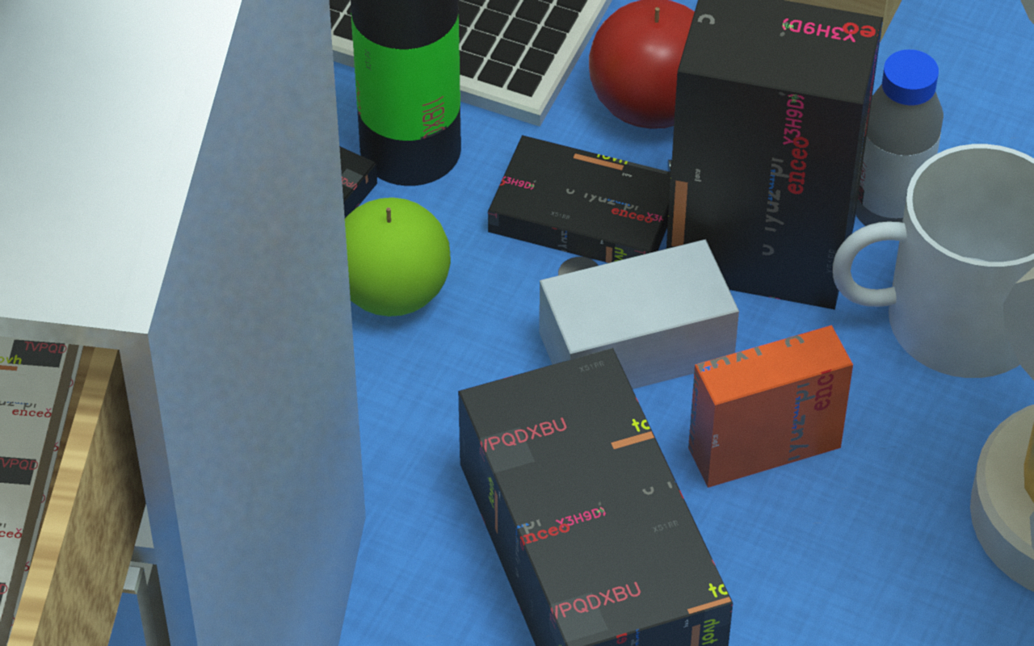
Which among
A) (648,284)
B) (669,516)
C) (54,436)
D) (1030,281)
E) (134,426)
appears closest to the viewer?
(134,426)

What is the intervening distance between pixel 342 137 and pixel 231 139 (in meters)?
0.659

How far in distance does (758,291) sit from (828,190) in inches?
3.99

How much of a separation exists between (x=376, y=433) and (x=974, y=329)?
330mm

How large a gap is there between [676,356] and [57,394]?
1.880 feet

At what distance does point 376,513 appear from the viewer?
156.4 cm

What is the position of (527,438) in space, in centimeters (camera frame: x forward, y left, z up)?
(151.1, -0.6, -5.9)

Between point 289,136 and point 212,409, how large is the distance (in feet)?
0.489

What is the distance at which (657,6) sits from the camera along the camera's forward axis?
1702 mm

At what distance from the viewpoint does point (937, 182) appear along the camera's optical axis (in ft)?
5.277

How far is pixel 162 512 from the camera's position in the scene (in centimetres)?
105.0

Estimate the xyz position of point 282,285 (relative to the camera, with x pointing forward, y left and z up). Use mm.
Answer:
(1219, 98, 16)

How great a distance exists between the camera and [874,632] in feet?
4.978

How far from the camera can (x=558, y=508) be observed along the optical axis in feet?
4.868

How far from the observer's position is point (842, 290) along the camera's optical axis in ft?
5.285

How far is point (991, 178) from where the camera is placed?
1614 mm

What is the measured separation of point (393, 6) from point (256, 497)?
45.5cm

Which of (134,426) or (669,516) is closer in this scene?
(134,426)

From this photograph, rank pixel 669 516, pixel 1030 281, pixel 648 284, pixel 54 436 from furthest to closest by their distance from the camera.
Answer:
pixel 648 284 > pixel 669 516 > pixel 1030 281 > pixel 54 436

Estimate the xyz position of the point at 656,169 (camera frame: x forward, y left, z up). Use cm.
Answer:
(168.9, -8.0, 8.9)

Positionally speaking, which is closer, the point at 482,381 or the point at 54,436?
the point at 54,436

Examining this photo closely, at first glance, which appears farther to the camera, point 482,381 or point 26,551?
point 482,381

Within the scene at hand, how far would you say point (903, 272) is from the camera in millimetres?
1597
